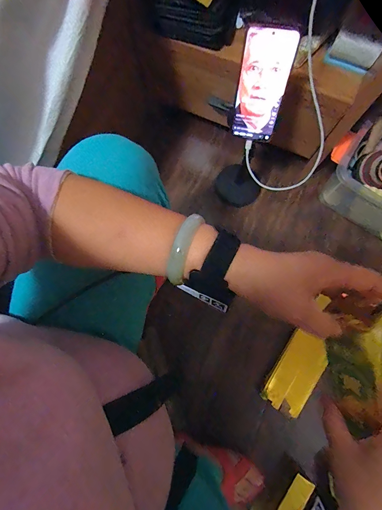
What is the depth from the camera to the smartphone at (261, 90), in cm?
43.6
